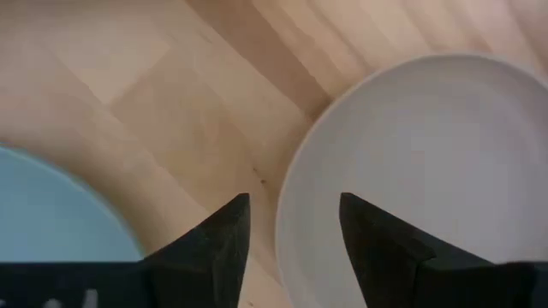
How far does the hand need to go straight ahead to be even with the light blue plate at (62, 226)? 2.6cm along the approach axis.
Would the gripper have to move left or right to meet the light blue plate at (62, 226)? It's left for the light blue plate at (62, 226).
